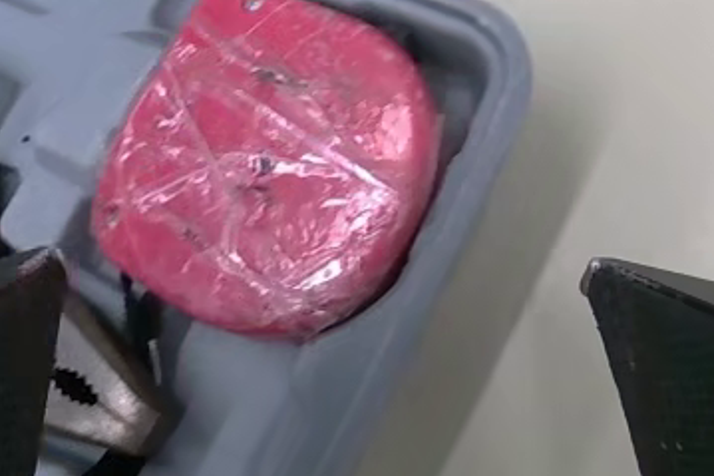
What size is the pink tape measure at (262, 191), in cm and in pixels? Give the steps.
Physical span ≈ 5.6 cm
Edge pixels: (196, 319), (353, 18)
Span in the image = √((353 − 196)² + (319 − 18)²) = 339 px
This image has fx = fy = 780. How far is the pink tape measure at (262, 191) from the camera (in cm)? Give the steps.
Depth = focal length × physical span ÷ span in the image = 780 × 5.6 ÷ 339 = 12.9 cm
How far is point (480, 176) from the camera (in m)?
0.12
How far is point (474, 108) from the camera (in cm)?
12.2
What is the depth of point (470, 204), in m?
0.12
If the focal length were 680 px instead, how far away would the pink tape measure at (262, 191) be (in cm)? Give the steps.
Depth = focal length × physical span ÷ span in the image = 680 × 5.6 ÷ 339 = 11.2 cm
